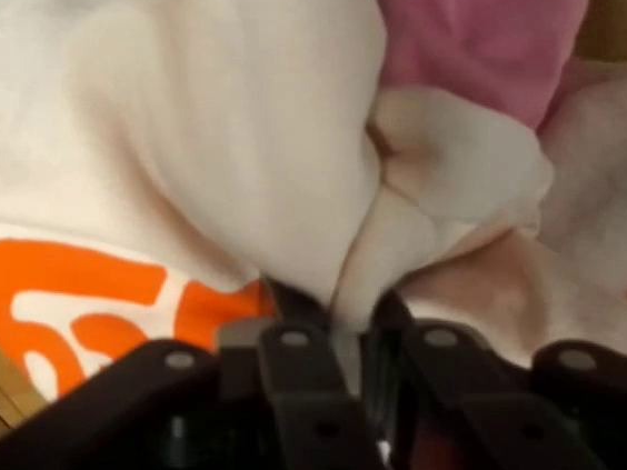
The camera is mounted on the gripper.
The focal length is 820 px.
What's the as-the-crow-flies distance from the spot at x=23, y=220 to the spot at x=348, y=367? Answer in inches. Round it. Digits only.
3

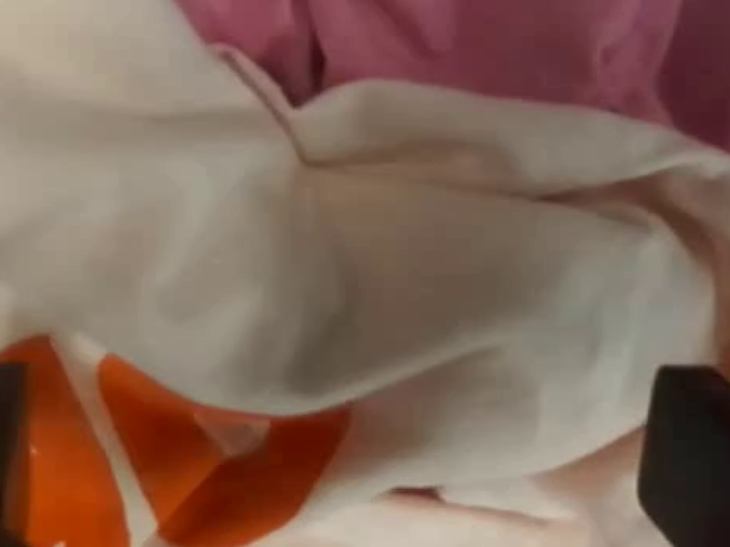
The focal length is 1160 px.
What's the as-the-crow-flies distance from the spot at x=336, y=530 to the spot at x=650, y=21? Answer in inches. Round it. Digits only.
4

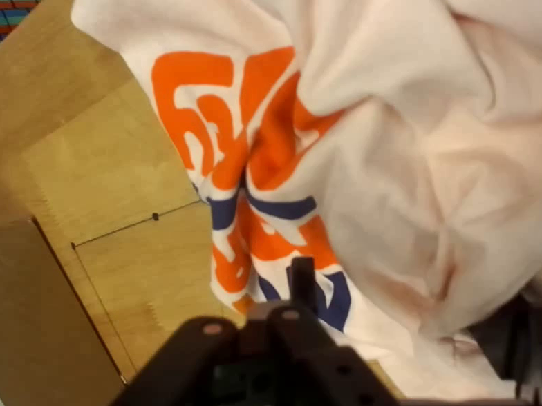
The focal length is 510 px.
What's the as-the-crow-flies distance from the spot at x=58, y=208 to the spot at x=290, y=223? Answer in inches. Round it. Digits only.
11

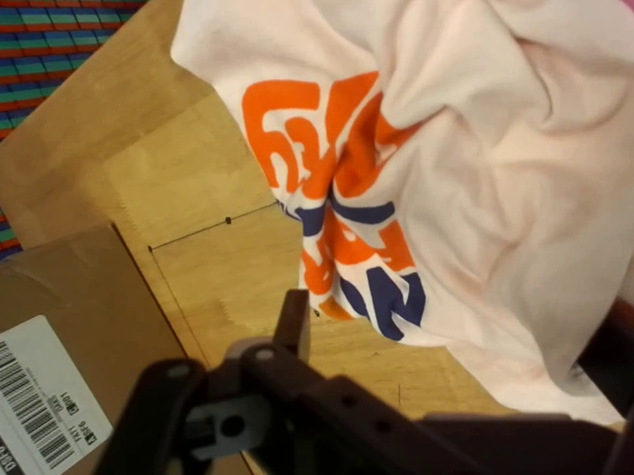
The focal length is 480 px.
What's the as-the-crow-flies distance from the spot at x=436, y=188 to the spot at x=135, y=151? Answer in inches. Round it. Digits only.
11

